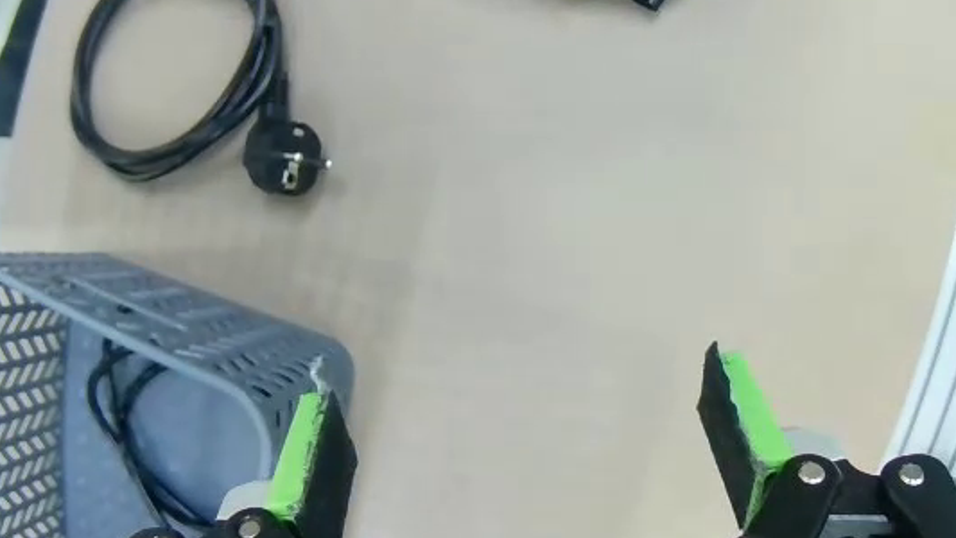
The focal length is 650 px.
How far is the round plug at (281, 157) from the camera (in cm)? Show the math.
Actual size: about 4.0 cm
Endpoints: (257, 185), (310, 126)
Size in pixels = sqrt((310 - 257)^2 + (185 - 126)^2) = 79 px
Depth = focal length * actual size / size in pixels = 650 * 4.0 / 79 = 32.9 cm
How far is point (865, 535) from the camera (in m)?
0.09
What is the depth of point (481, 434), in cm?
33.4
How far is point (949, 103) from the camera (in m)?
0.31
